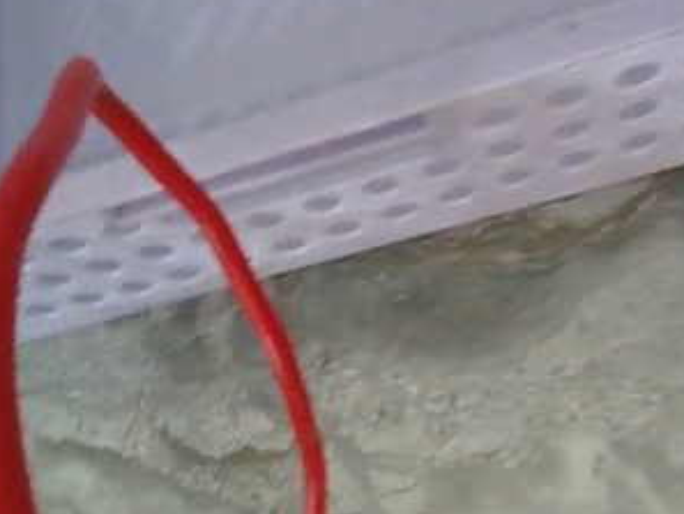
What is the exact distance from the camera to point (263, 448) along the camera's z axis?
23.9 centimetres

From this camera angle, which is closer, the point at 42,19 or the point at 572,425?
the point at 572,425

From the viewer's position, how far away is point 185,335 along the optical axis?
0.261 meters

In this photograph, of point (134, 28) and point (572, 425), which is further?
point (134, 28)

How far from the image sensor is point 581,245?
23.1 centimetres

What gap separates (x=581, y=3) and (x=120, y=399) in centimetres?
17.1

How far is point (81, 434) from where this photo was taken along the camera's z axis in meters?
0.260

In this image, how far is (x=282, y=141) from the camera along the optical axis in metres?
0.173

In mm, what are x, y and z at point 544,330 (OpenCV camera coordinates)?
(51, 19, 226)

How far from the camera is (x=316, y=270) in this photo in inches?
10.04

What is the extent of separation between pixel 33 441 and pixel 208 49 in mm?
132

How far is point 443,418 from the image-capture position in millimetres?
226

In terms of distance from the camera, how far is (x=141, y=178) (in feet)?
0.597

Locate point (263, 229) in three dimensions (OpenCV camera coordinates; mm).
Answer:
(-19, -6, 222)

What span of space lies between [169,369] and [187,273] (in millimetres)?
33

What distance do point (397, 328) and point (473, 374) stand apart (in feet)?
0.082

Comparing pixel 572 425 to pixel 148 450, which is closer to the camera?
pixel 572 425
